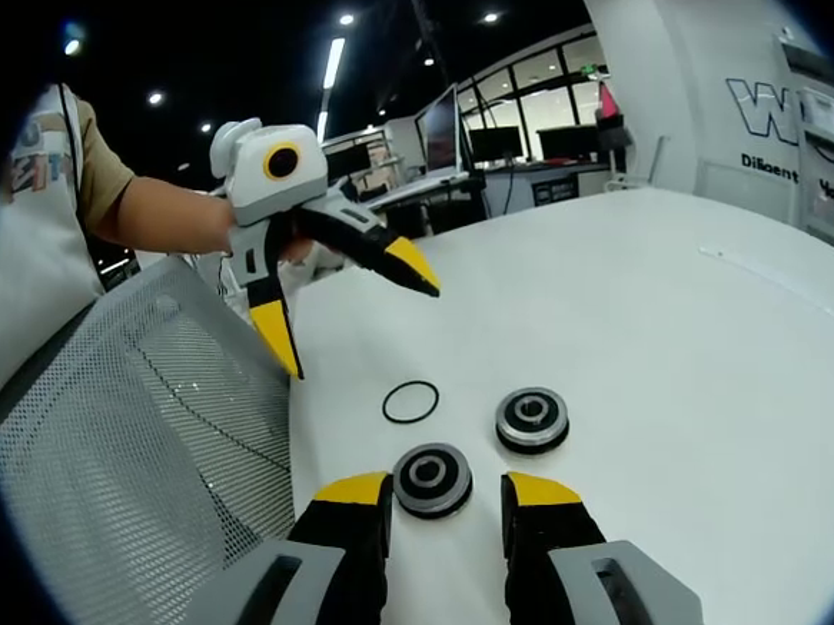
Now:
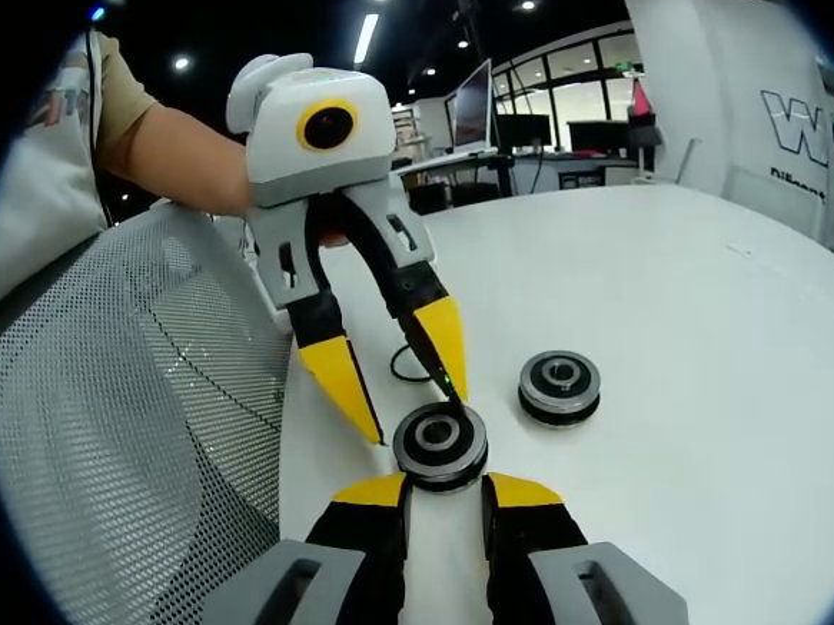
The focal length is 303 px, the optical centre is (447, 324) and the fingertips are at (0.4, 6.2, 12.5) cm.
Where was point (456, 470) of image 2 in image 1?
[447, 501]
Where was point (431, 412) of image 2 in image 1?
[420, 454]
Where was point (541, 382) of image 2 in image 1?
[514, 420]
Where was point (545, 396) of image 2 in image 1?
[519, 432]
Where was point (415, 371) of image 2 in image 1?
[404, 412]
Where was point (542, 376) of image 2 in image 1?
[515, 415]
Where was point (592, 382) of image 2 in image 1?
[561, 413]
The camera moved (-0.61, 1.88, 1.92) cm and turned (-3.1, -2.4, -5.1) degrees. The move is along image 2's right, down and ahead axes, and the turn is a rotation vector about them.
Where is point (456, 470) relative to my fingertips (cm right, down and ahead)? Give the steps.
In image 1: (447, 501)
Lens distortion: too large to triangulate
Estimated depth ≈ 11.1 cm
Right of the camera ≈ 0.4 cm
Down from the camera ≈ 5.8 cm
From the fingertips = (right, down, depth) − fingertips = (0.4, 5.8, 11.1) − (0.4, 6.2, 12.5) = (0.0, -0.4, -1.4) cm
Between the fingers? yes
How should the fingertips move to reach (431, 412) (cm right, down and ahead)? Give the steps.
In image 1: (420, 454)
Lens distortion: too large to triangulate
Estimated depth ≈ 13.6 cm
Right of the camera ≈ -0.7 cm
Down from the camera ≈ 4.1 cm
From the fingertips = (right, down, depth) − fingertips = (-0.7, 4.1, 13.6) − (0.4, 6.2, 12.5) = (-1.1, -2.1, 1.1) cm
Between the fingers? no
